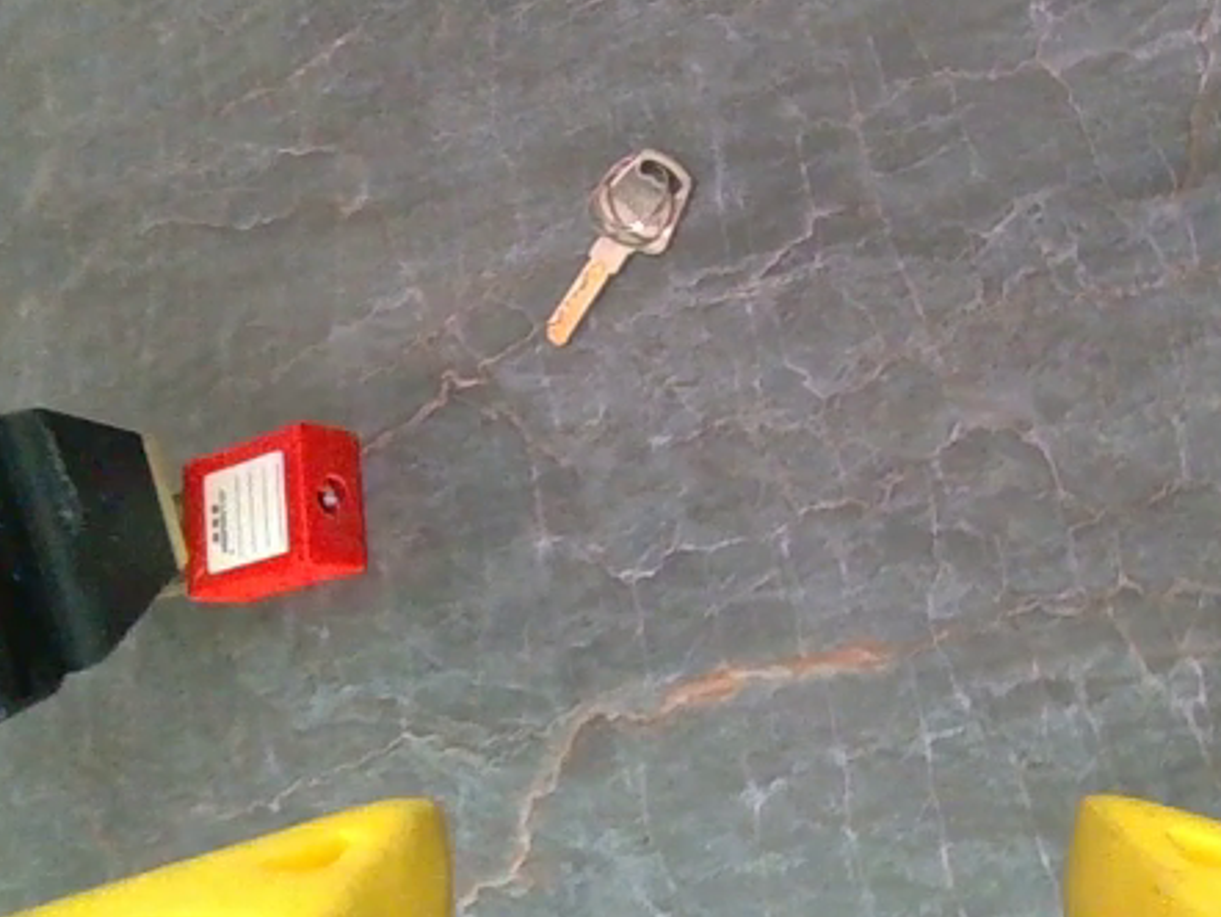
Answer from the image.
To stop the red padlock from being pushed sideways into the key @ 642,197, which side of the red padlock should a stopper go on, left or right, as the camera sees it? right
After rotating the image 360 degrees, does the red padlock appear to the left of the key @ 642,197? yes
